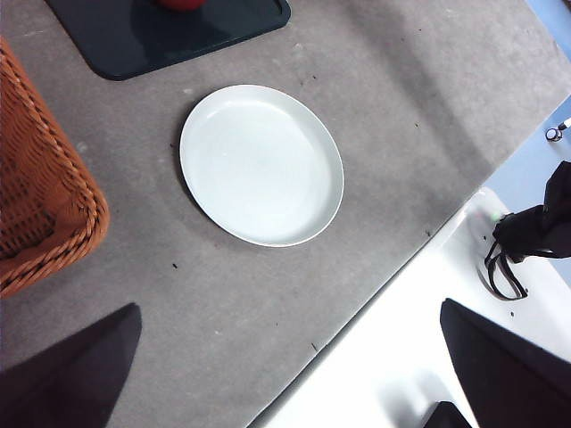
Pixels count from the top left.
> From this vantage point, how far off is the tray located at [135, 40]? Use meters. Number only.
0.425
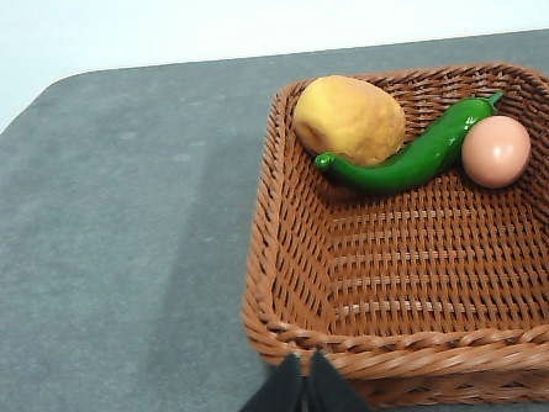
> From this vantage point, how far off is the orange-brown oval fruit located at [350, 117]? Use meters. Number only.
0.347
